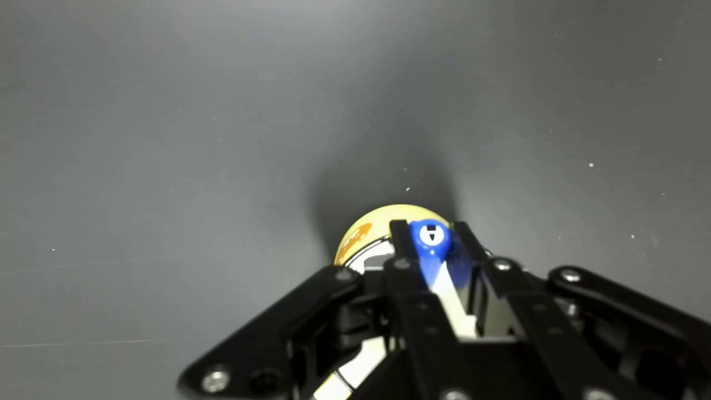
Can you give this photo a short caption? Gripper over a dark surface
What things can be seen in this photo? A gripper, a blue item, a rounded yellow and white object, a plain surface
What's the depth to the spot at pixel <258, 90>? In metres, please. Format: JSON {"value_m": 0.255}
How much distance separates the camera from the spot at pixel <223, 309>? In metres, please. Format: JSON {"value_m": 0.285}
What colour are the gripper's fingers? The gripper's fingers are black.
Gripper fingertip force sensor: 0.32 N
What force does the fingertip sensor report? 0.32 N
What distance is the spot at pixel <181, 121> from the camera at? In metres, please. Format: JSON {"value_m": 0.258}
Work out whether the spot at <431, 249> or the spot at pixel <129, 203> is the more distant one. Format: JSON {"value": "spot at pixel <129, 203>"}
